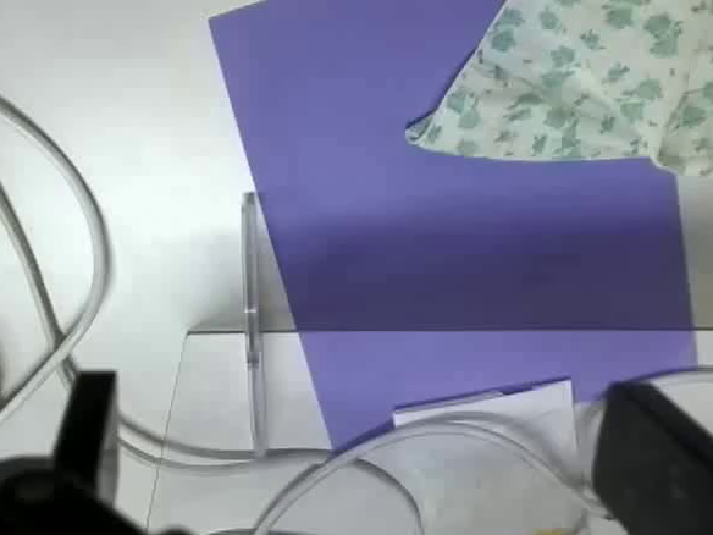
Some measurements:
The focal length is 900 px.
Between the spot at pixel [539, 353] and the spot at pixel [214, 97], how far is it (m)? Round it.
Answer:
~0.29 meters
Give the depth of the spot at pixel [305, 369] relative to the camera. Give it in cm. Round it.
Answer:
~65 centimeters
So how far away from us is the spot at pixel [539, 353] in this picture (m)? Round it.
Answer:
~0.66 meters
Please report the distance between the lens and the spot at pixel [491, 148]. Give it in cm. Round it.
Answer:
~59 centimeters
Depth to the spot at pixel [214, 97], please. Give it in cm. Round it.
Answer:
~58 centimeters
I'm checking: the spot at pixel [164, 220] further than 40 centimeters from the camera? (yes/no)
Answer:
yes
